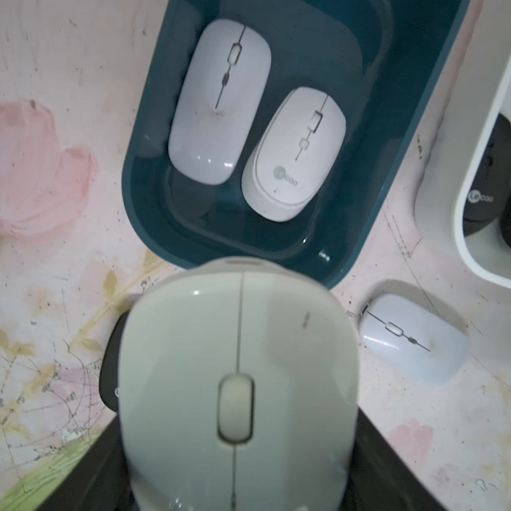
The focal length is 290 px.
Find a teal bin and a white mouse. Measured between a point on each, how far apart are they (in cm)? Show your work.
Teal bin: pixel (366, 50), depth: about 23.0 cm
White mouse: pixel (224, 84), depth: about 20.7 cm
Difference in the image plane: about 11.9 cm
Depth difference = 23.0 - 20.7 = 2.3 cm
Distance = sqrt(difference in the image plane^2 + depth difference^2) = sqrt(11.9^2 + 2.3^2) = 12.1 cm
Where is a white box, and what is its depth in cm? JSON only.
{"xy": [500, 71], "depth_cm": 17.9}
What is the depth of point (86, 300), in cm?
26.2
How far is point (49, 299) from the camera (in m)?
0.261
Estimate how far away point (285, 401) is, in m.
0.062
